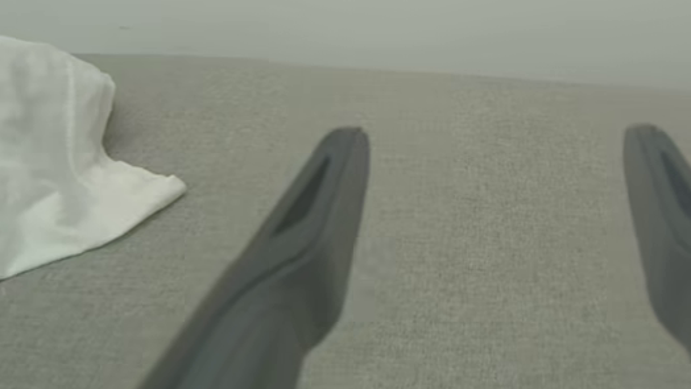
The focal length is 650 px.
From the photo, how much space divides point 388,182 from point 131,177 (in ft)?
0.418

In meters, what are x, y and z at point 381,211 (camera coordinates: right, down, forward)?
(0.018, 0.008, 0.331)

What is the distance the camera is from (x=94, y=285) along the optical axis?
30.6 cm

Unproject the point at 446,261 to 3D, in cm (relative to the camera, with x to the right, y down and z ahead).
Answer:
(4.5, 3.1, 29.8)

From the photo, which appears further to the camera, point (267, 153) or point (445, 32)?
point (445, 32)

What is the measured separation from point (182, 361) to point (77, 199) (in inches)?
11.20

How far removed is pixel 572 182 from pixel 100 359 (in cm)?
22.9

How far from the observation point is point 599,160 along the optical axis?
0.361m

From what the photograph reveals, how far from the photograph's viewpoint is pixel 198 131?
407 millimetres

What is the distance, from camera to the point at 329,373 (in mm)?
257

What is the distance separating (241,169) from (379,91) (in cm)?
12.7

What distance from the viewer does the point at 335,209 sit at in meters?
0.092

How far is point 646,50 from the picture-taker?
0.614 m

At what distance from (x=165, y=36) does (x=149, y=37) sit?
0.054 feet

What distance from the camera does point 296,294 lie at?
8.4 centimetres

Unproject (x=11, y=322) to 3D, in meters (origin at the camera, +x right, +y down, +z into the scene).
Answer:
(-0.124, 0.047, 0.293)

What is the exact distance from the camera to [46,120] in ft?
1.124

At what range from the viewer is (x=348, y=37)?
26.70 inches
